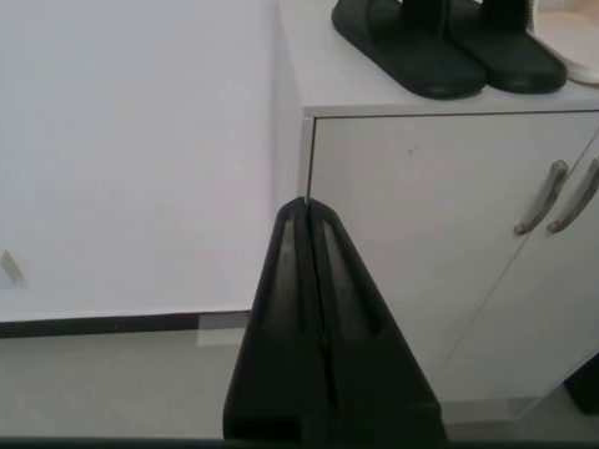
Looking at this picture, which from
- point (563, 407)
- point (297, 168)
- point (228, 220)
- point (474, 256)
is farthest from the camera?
point (563, 407)

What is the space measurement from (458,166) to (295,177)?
161mm

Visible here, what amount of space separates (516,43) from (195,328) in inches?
36.84

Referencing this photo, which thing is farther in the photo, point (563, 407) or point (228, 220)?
point (563, 407)

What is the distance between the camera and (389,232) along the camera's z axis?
1.498 ft

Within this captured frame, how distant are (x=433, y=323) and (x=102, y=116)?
0.62 metres

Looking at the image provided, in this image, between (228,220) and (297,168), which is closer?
(297,168)

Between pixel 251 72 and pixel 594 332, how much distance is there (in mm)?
718

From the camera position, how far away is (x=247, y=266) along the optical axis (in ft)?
3.02

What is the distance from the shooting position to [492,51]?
395mm

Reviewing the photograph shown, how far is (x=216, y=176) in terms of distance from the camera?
73.7 centimetres

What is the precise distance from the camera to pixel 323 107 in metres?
0.34

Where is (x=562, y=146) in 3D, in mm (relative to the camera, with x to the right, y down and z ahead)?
(256, -76, 409)

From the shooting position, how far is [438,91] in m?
0.35

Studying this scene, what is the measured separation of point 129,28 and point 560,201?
1.960 ft

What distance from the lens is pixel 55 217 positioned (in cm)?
75.2

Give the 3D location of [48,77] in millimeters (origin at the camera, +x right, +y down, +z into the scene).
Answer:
(-381, -222, 582)

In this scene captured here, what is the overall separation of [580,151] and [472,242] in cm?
14.2

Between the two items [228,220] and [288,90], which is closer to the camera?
[288,90]

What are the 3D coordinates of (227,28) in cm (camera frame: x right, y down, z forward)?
(-10.6, -28.6, 58.2)

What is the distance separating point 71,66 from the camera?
0.58 meters

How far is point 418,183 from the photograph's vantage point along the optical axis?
0.41m

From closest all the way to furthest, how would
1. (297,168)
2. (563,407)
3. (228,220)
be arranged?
(297,168) < (228,220) < (563,407)
